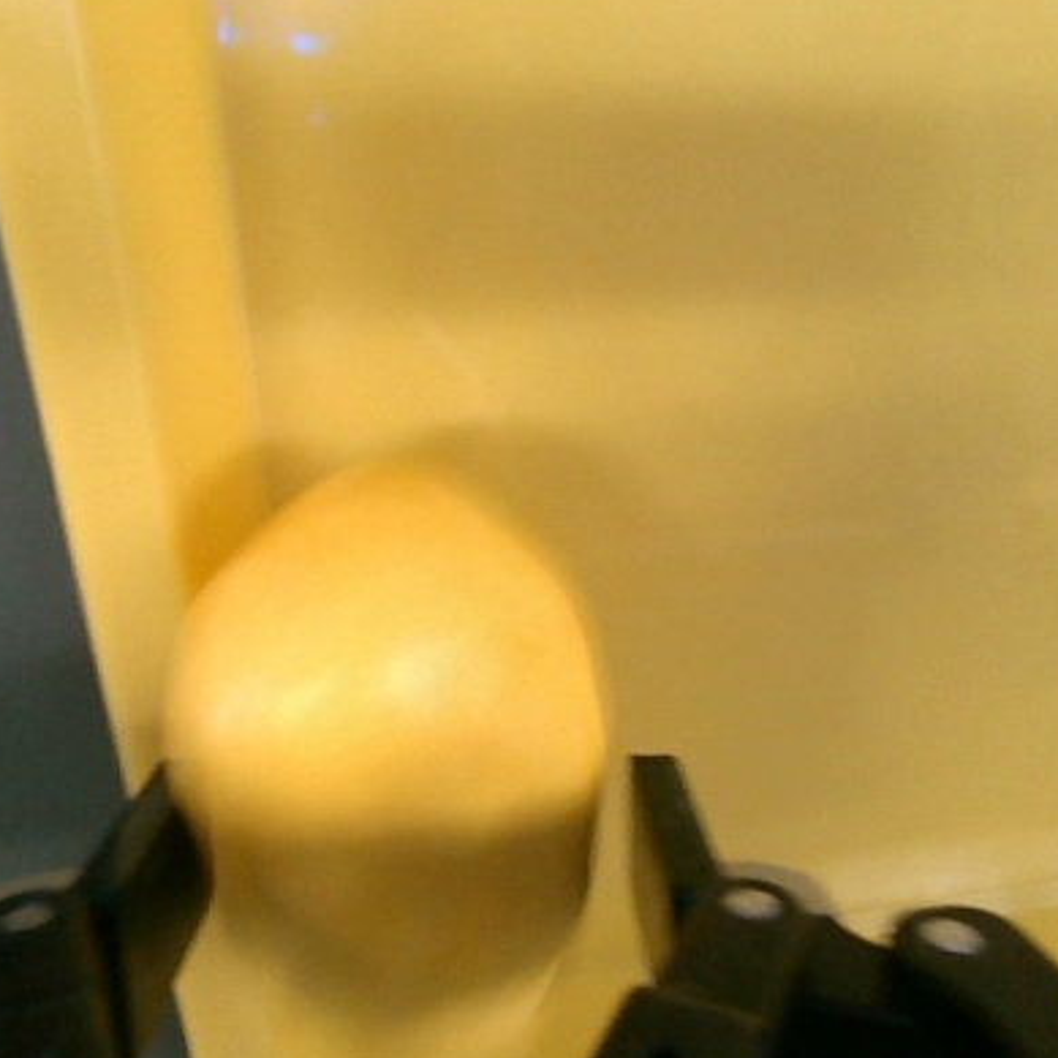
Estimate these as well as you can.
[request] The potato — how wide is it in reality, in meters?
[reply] around 0.06 m
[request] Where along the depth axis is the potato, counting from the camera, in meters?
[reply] around 0.13 m
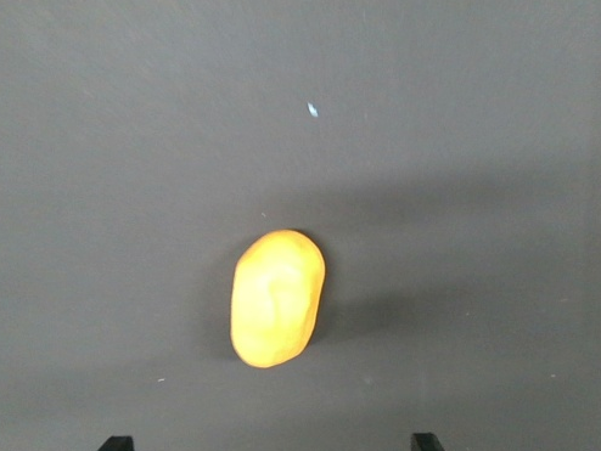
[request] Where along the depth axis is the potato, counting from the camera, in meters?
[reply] around 0.29 m
